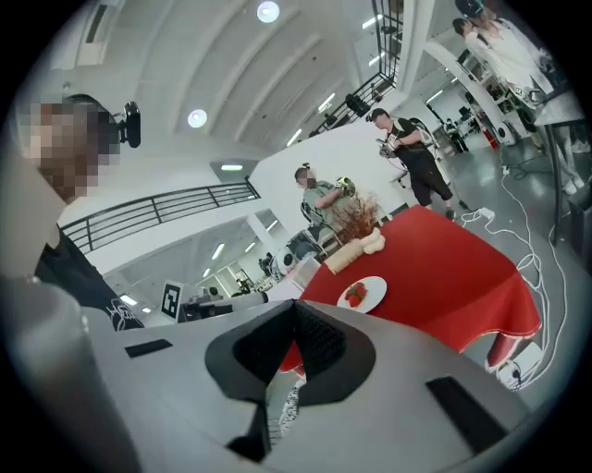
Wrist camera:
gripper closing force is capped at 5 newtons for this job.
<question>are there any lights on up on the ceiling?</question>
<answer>yes, several ceiling lights are on.</answer>
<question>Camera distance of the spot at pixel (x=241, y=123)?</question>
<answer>It's about 4.33 m away.</answer>
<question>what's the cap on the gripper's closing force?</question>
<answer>it's capped at 5 newtons.</answer>
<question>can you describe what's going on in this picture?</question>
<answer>it's a fisheye view of a big indoor space with a curved ceiling and railings, with a gripper in the foreground. several people are around, some standing and one apparently seated. there's a cloth-covered table with a plate of food and some dried-looking plants by it.</answer>
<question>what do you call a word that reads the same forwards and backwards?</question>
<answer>a palindrome</answer>
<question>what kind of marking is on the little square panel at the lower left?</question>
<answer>a black and white square marker pattern</answer>
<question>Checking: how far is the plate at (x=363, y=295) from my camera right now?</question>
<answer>Looks like 0.33 m.</answer>
